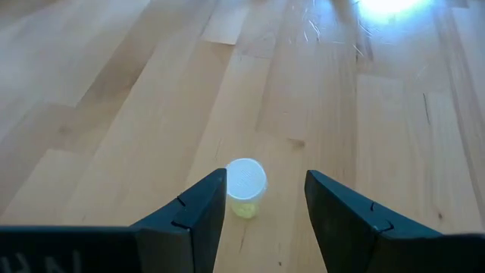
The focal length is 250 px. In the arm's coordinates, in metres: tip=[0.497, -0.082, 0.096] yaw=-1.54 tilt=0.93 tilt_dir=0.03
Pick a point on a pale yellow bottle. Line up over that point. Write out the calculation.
Pale yellow bottle: at (246, 174)
Spot straight below the gripper: (258, 231)
Gap right in the picture ~ -0.009 m
Gap up in the picture ~ 0.019 m
Picture right, in the arm's axes = (cos(yaw), sin(yaw)) = (cos(-1.54), sin(-1.54)) = (0.031, -1.000)
Picture up, in the arm's axes = (-sin(yaw), cos(yaw)) = (1.000, 0.031)
Move = gap right * picture right + gap up * picture up = -0.009 * (0.031, -1.000) + 0.019 * (1.000, 0.031) = (0.019, 0.010) m
New position = tip + move = (0.497, -0.082) + (0.019, 0.010) = (0.516, -0.072) m
Length of the move = sqrt(0.019**2 + 0.010**2) = 0.021 m
Lined up before the move (within 0.02 m)? 0.021 >= 0.02, so no
